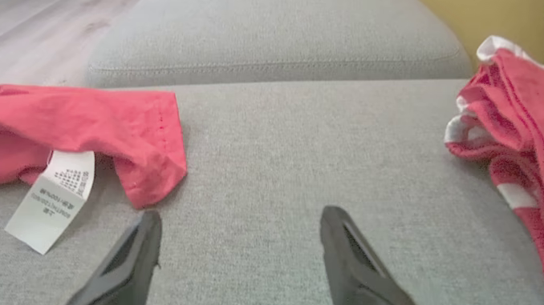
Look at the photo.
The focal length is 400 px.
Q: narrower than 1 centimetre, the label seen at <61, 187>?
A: no
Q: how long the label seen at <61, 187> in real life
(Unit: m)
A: Probably 0.056 metres.
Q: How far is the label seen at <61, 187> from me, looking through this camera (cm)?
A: Depth: 19.9 centimetres.
